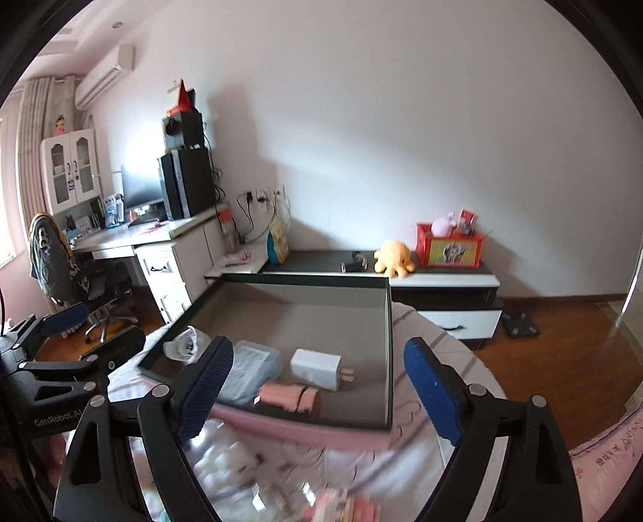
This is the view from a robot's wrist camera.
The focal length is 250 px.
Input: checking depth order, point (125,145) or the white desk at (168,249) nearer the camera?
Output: The white desk at (168,249).
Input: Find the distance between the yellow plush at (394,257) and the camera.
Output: ~1073 mm.
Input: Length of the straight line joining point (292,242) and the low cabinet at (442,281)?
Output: ~857 mm.
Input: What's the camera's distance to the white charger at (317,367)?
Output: ~238 mm.
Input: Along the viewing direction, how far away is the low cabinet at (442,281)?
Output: ~1015 mm.
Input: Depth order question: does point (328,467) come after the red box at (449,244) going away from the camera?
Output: No.
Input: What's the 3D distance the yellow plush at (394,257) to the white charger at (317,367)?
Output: ~920 mm.
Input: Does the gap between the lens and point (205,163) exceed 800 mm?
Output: Yes.
